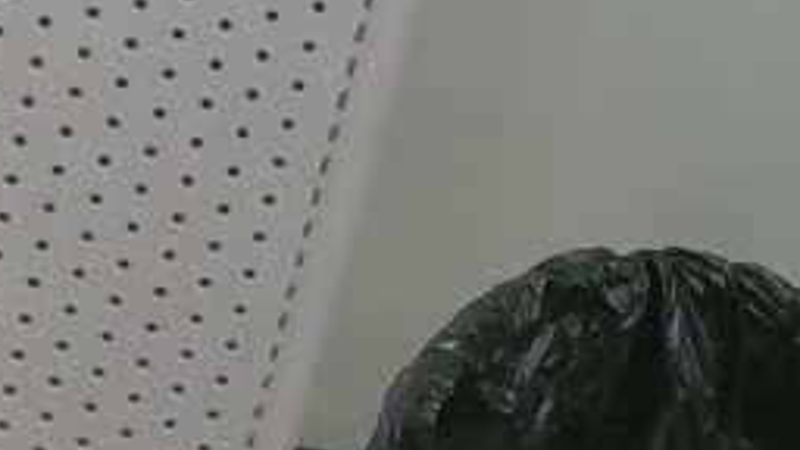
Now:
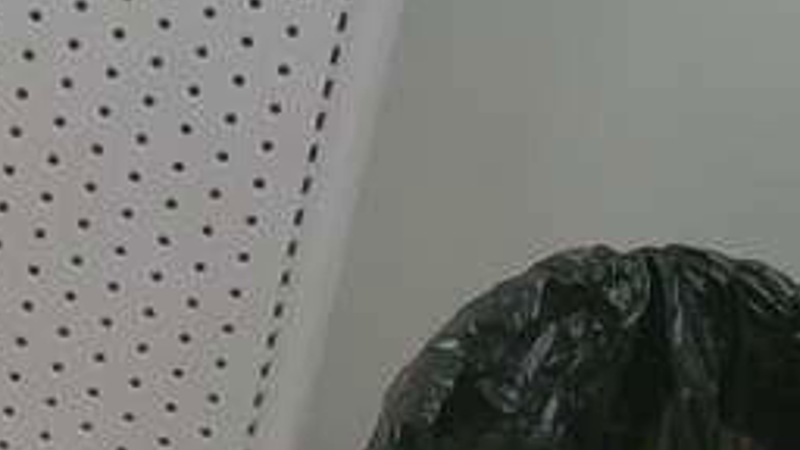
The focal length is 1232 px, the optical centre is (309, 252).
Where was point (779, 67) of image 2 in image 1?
[744, 54]
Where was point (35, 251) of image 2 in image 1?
[44, 225]
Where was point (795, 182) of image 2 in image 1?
[754, 169]
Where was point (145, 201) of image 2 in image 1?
[159, 177]
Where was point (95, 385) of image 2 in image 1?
[100, 365]
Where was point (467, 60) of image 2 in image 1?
[439, 38]
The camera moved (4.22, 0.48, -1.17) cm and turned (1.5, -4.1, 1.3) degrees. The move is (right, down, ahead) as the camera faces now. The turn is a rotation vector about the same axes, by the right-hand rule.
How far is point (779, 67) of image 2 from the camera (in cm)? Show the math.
In image 1: (744, 54)
Lens distortion: small
With the camera's turn undone = (744, 54) rotated by (-1.5, 4.1, -1.3) degrees = (839, 71)
Shift in x = 839 − 779 = 60 px
Pixels from centre = 839 − 309 = 530 px
Depth = (focal length × move right − pixels from centre × move ahead) / shift = (1232 × 4.22 − 530 × (-1.17)) / 60 = (5199.04 − (-620.1)) / 60 = 5819.14 / 60 = 97.0 cm
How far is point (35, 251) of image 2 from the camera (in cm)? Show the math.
In image 1: (44, 225)
Lens distortion: small
With the camera's turn undone = (44, 225) rotated by (-1.5, 4.1, -1.3) degrees = (135, 262)
Shift in x = 135 − 35 = 100 px
Pixels from centre = 135 − 309 = -174 px
Depth = (focal length × move right − pixels from centre × move ahead) / shift = (1232 × 4.22 − (-174) × (-1.17)) / 100 = (5199.04 − 203.58) / 100 = 4995.46 / 100 = 50.0 cm
